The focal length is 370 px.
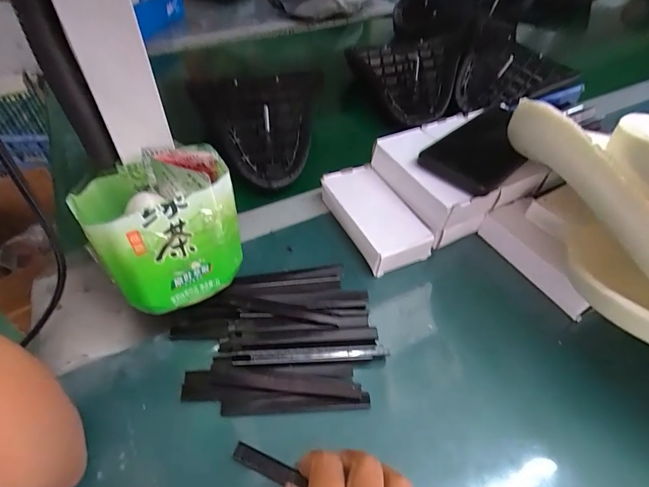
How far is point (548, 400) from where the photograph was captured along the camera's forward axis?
1.306ft

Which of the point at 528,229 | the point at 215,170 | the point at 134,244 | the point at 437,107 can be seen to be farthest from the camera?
the point at 437,107

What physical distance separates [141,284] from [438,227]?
27.5cm

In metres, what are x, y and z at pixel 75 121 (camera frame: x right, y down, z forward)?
(-0.172, -0.084, 0.243)

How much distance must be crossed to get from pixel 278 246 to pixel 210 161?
139 mm

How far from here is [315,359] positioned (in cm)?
29.9

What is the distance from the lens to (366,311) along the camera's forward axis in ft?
1.09

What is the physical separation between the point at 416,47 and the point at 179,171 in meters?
0.56

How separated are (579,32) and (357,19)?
754 mm

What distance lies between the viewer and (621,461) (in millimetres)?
356

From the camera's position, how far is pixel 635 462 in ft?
1.15

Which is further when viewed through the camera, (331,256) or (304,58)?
(304,58)

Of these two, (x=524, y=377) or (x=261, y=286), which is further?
(x=524, y=377)

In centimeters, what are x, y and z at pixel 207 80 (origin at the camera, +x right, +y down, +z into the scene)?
(-17.9, -24.5, 54.8)

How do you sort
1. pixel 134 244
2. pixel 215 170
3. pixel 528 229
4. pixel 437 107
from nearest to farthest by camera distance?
pixel 134 244 → pixel 215 170 → pixel 528 229 → pixel 437 107

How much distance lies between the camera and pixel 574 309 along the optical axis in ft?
1.14

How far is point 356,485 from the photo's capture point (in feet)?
0.67

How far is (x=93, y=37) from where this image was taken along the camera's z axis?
219 millimetres

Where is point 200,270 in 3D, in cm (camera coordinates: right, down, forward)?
(-9.5, 2.1, 27.5)

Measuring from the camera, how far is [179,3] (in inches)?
32.53

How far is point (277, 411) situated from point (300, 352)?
46mm

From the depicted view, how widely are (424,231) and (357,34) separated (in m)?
0.86

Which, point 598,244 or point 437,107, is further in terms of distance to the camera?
point 437,107
